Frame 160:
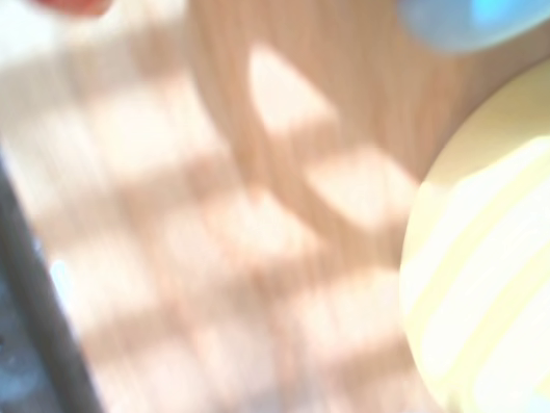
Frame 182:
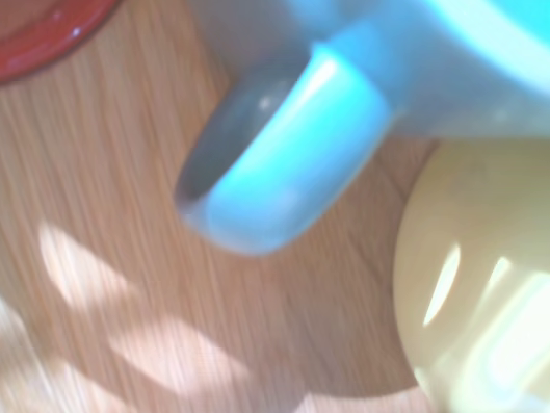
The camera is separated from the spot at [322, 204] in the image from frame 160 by 5.8 inches.
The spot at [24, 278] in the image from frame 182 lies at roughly 5.3 inches from the camera.
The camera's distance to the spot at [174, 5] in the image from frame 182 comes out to 5.1 inches.
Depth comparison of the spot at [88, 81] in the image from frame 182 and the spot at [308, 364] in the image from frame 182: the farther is the spot at [308, 364] in the image from frame 182.
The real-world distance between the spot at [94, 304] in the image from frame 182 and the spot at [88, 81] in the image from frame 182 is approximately 1.9 inches.
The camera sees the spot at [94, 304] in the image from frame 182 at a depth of 5.5 inches.
